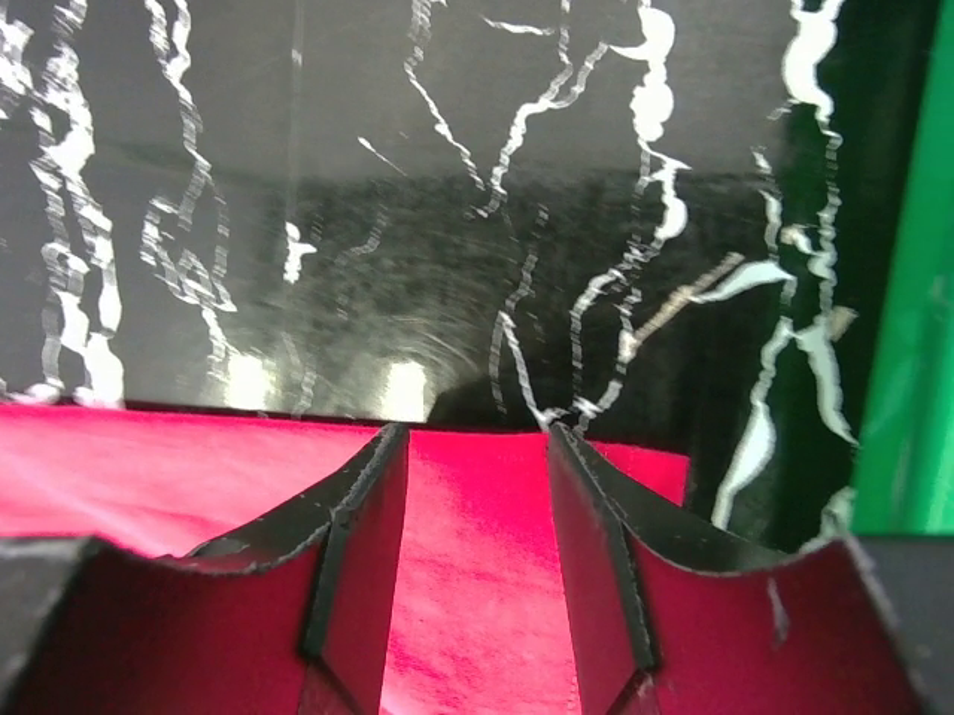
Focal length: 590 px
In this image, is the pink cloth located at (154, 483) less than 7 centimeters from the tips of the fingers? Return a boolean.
False
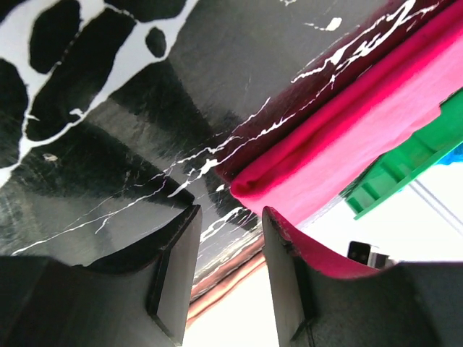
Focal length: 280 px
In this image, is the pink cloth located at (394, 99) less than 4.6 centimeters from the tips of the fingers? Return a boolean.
False
